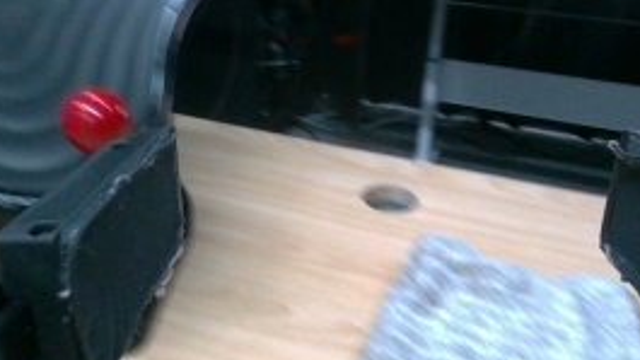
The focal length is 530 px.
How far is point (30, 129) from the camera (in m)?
0.292
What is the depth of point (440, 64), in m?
1.734
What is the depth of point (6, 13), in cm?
35.7
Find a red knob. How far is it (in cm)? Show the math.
Pixel: (95, 119)
Endpoints: (63, 134), (122, 101)
Apparent size = √((122 − 63)² + (134 − 101)²) = 68 px
Actual size ≈ 3.0 cm
Depth = focal length × actual size ÷ apparent size = 530 × 3.0 ÷ 68 = 23.4 cm
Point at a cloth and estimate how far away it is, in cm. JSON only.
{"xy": [503, 339], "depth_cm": 29.6}
